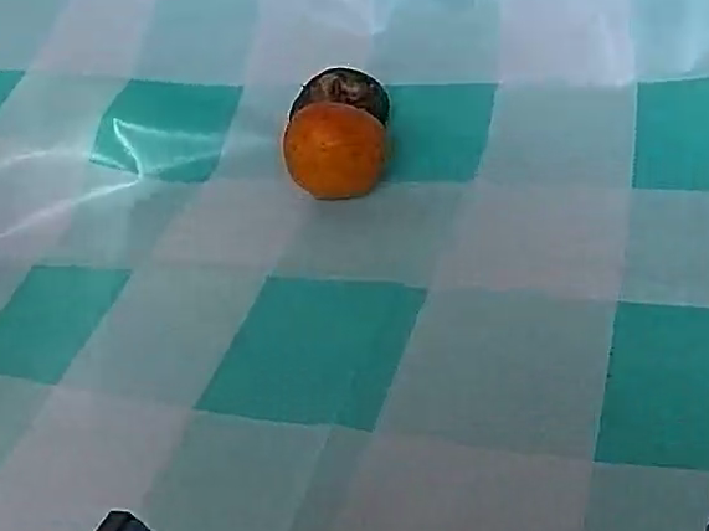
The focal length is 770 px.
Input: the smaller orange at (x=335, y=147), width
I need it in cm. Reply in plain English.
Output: A gripper closing on the smaller orange at (x=335, y=147) needs an opening of about 3.6cm.
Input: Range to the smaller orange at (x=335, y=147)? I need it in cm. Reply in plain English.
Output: The smaller orange at (x=335, y=147) is at a depth of 25.6cm.
